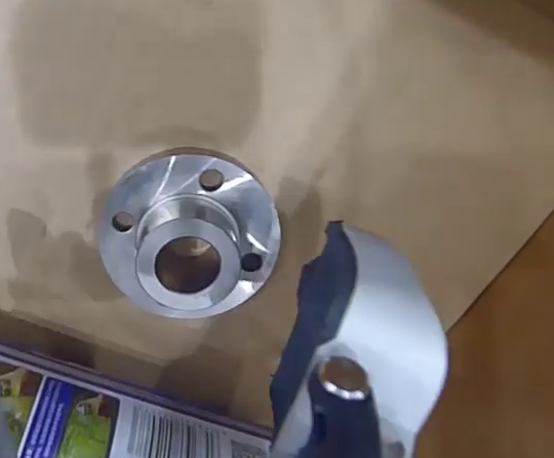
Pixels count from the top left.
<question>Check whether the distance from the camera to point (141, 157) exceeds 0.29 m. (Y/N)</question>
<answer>N.</answer>
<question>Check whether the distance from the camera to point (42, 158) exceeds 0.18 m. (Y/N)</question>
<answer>N.</answer>
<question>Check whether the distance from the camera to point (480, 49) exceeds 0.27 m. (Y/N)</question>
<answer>N.</answer>
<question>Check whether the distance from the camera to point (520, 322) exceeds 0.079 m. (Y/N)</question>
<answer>Y.</answer>
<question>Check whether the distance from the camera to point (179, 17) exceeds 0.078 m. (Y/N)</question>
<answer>Y.</answer>
